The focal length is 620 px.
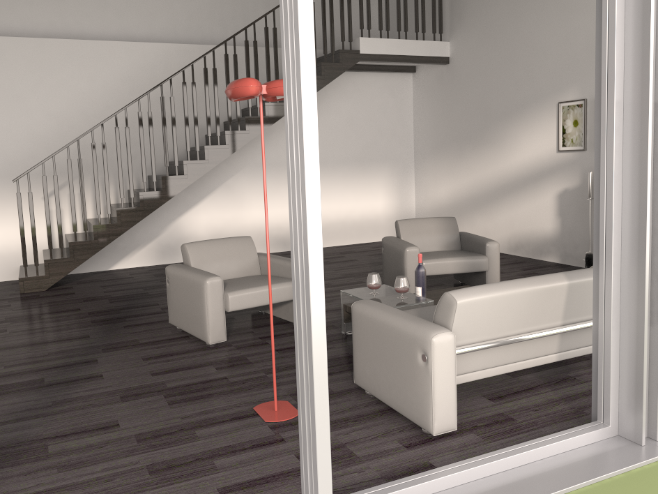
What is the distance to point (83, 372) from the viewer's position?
421 cm

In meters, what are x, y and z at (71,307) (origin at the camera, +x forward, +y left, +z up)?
(6.16, 2.57, -0.60)

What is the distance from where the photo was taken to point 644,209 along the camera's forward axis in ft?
8.93

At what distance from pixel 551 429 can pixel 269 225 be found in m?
6.50

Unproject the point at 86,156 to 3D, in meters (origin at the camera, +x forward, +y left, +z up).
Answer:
(7.97, 3.16, 1.17)

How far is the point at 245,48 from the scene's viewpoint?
772cm

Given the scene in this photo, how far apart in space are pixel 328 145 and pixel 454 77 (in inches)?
83.1

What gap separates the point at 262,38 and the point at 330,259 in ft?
12.9

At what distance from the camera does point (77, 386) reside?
156 inches

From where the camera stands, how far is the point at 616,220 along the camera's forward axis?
2.82 meters

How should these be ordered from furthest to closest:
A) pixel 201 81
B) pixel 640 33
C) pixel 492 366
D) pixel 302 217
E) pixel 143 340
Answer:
1. pixel 201 81
2. pixel 143 340
3. pixel 492 366
4. pixel 640 33
5. pixel 302 217

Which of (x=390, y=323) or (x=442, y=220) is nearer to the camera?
(x=390, y=323)

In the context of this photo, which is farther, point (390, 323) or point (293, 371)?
point (293, 371)

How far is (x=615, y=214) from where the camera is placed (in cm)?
281

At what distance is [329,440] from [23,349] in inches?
138

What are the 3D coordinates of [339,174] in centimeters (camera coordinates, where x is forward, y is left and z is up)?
(959, -17, 114)

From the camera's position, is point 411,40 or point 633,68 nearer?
point 633,68

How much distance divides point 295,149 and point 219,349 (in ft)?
9.24

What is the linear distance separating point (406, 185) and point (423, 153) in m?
0.61

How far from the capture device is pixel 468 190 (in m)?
8.96

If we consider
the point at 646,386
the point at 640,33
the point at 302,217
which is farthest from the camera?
the point at 646,386

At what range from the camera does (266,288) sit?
4793mm

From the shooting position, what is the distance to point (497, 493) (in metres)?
2.52
